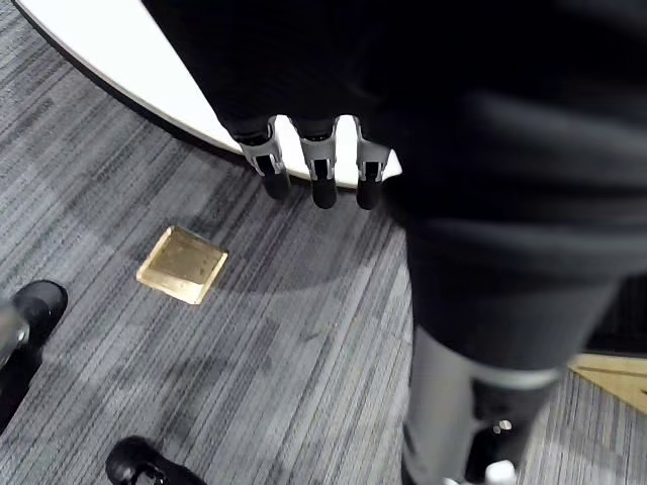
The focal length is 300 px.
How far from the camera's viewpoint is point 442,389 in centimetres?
10.6

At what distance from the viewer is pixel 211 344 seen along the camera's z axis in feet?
1.932

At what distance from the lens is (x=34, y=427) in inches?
19.45

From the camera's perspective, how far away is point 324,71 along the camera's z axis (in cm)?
6.6

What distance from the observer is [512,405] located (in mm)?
100

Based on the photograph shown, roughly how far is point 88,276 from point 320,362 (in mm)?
466

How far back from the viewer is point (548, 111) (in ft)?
0.181

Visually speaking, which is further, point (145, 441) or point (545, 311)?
point (145, 441)

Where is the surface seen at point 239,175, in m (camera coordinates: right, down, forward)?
(-0.206, -0.170, 0.678)

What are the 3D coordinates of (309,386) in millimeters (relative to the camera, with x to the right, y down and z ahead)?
(-45, 272, 619)

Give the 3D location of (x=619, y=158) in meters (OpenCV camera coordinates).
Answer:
(0.057, -0.019, 0.060)

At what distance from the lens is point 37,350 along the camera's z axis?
0.518m

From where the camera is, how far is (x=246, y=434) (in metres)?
0.571

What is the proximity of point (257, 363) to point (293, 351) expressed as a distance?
0.244 feet

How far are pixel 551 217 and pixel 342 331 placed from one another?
0.619 meters

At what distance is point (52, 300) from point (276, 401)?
17.04 inches

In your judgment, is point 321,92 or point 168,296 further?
point 168,296

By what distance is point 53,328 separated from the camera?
52.9cm

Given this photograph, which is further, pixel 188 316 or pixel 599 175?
pixel 188 316

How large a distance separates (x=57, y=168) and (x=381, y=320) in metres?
0.721

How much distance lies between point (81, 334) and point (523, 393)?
67.5 centimetres
